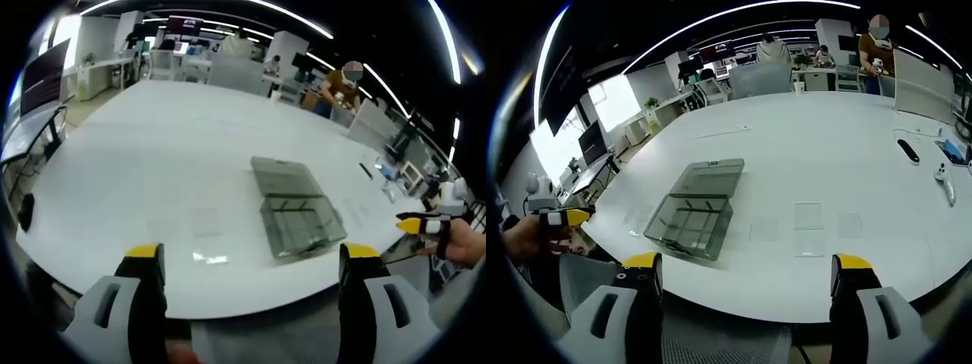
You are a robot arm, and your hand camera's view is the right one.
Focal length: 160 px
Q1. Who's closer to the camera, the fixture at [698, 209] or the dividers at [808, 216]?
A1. the dividers

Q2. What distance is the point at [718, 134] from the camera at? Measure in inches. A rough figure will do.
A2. 26 inches

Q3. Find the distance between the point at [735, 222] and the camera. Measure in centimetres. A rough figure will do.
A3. 30 centimetres

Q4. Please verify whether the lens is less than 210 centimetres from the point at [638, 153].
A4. yes

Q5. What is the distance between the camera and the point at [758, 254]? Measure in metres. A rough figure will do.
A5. 0.24 metres

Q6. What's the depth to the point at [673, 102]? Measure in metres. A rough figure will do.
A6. 3.31 metres

